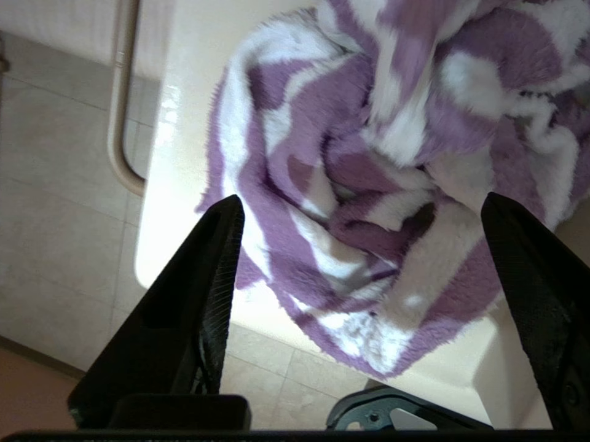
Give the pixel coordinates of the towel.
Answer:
(401, 178)

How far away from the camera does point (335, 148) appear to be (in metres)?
0.16

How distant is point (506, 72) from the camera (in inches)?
5.51

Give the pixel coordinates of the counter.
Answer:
[192, 129]

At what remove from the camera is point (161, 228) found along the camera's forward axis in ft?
0.78

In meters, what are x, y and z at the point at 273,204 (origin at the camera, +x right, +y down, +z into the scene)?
(-0.009, -0.007, 0.173)

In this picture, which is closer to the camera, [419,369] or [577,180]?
[577,180]

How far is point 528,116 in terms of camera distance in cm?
15.1

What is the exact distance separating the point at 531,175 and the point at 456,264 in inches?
1.84

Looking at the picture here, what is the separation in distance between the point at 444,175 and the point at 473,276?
0.04 m

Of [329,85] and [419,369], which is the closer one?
[329,85]

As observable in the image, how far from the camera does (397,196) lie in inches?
6.38

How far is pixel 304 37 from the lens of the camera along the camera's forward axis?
16.1cm

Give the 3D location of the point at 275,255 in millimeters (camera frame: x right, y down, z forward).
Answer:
(-8, 16, 183)

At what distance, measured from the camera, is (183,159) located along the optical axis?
8.69 inches

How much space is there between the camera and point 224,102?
172 mm

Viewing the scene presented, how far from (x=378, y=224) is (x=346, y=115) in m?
0.05

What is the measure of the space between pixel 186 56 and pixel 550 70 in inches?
6.51
